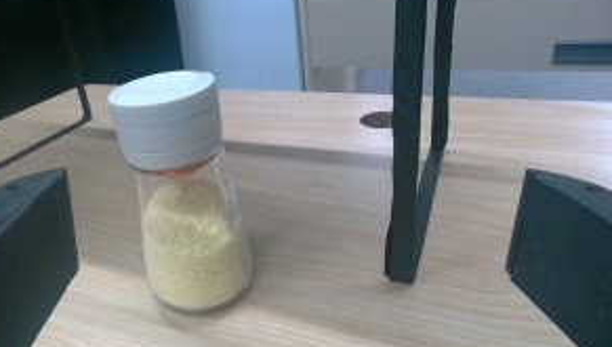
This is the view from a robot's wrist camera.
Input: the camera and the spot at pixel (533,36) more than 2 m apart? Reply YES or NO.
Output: NO
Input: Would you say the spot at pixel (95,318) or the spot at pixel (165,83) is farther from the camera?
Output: the spot at pixel (95,318)
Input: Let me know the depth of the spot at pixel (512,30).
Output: approx. 1.682 m
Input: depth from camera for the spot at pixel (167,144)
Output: approx. 0.241 m
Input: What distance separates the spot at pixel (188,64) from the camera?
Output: approx. 2.233 m
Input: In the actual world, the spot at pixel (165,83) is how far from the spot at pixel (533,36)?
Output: approx. 1.705 m
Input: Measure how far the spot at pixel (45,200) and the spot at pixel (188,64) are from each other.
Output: approx. 2.293 m
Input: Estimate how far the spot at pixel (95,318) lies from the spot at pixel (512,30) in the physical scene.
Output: approx. 1.727 m
